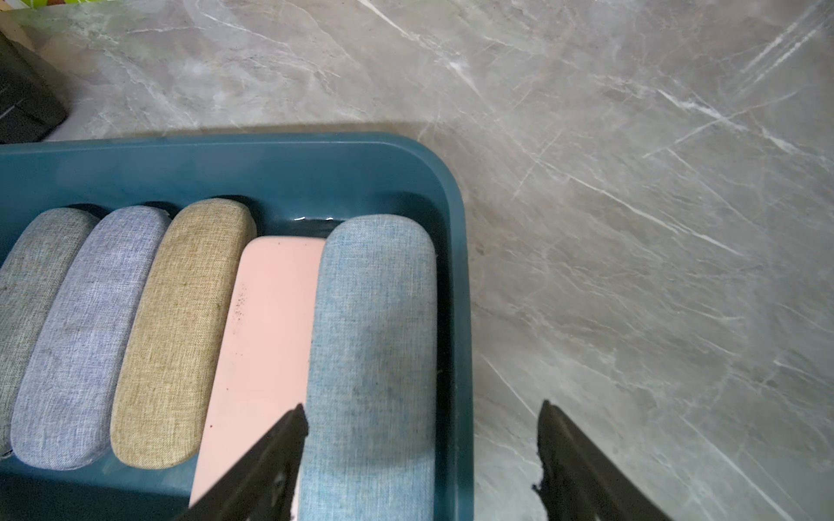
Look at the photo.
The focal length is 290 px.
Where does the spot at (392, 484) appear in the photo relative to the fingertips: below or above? below
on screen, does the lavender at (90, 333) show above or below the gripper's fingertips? above
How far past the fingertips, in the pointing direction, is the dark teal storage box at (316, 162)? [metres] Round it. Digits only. 0.12
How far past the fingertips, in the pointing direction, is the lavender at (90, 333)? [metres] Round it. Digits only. 0.08
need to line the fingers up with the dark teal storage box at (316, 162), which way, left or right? left
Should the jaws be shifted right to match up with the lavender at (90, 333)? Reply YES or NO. NO
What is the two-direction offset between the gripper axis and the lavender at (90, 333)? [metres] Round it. left: 0.21; down: 0.03
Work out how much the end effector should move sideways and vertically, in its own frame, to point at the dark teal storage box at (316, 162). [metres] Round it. left: 0.06; up: 0.06
